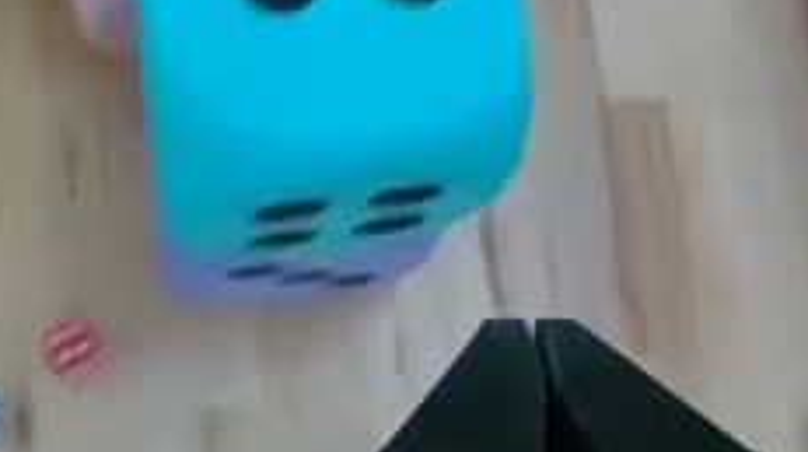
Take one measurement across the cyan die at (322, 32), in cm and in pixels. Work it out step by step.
Physical size ≈ 7.8 cm
Edges: (140, 55), (525, 8)
Size in pixels = √((525 - 140)² + (55 - 8)²) = 388 px
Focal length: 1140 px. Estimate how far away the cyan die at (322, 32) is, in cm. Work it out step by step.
Depth = focal length × physical size / size in pixels = 1140 × 7.8 / 388 = 22.9 cm
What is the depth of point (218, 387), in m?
0.356
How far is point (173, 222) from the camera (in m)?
0.239
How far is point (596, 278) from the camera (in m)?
0.391
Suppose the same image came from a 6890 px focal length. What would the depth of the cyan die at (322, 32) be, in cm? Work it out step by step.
Depth = focal length × physical size / size in pixels = 6890 × 7.8 / 388 = 138.5 cm
